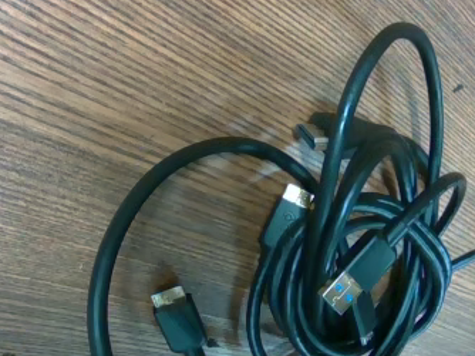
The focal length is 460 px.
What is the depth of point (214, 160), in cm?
17.2
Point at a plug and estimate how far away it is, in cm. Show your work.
Position in the image: (178, 319)
Opposite edges: (166, 290), (191, 349)
Apparent size = √((191 - 166)² + (349 - 290)²) = 64 px
Physical size ≈ 2.5 cm
Depth = focal length · physical size / apparent size = 460 · 2.5 / 64 = 18.0 cm
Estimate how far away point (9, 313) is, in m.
0.149
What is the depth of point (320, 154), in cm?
19.7
